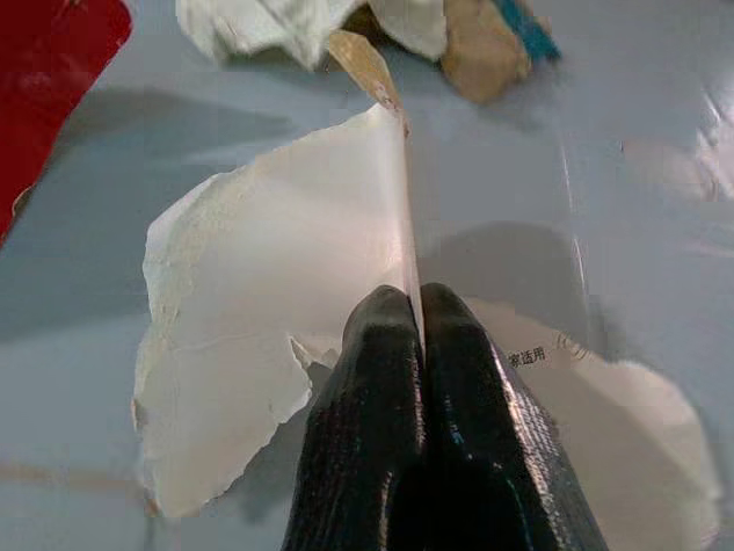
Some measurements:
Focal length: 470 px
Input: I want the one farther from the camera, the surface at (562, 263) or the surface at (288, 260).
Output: the surface at (562, 263)
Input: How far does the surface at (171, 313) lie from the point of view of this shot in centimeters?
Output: 11.6 cm
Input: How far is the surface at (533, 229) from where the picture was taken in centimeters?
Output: 18.4 cm
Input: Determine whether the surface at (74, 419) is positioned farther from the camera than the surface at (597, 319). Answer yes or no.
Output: no
